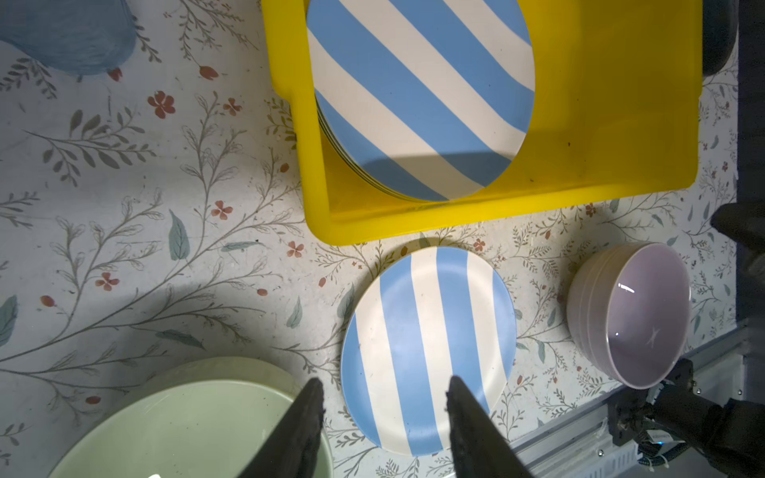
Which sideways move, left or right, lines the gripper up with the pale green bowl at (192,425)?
left

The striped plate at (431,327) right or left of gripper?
right

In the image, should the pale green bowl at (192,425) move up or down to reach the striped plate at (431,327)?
up

